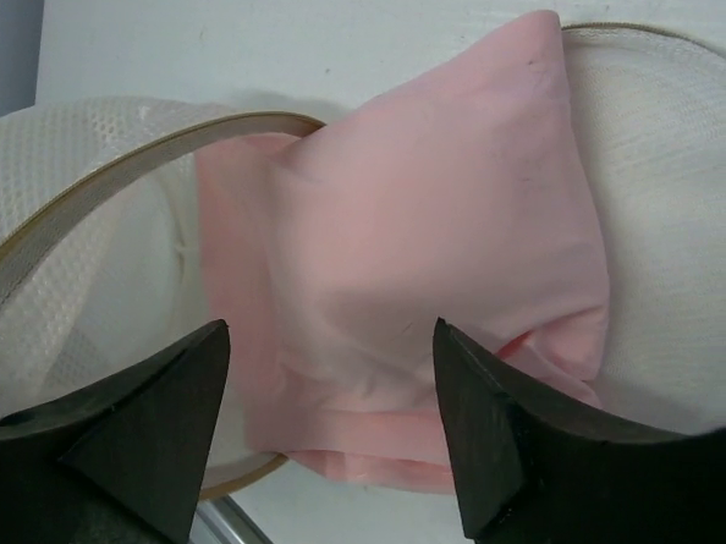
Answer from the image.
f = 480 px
Is the fabric at column 440, row 203 leftwards compared to the claw? (Y/N) -> N
